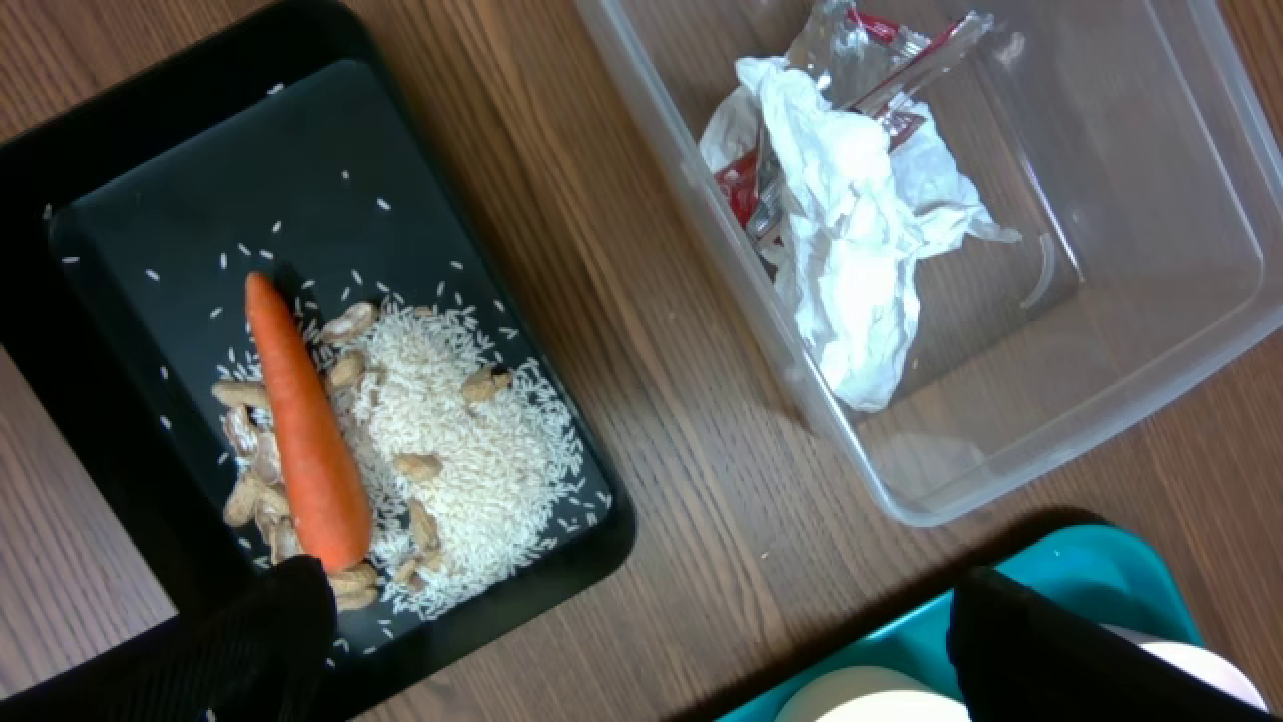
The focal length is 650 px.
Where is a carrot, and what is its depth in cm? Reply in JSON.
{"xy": [301, 442], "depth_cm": 27.8}
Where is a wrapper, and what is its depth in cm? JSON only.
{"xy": [752, 191], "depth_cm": 27.9}
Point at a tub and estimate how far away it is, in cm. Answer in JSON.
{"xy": [943, 500], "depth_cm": 23.2}
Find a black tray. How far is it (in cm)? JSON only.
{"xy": [121, 181], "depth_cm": 29.0}
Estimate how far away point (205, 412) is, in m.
0.298
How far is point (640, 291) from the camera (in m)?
0.311
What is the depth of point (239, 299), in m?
0.296
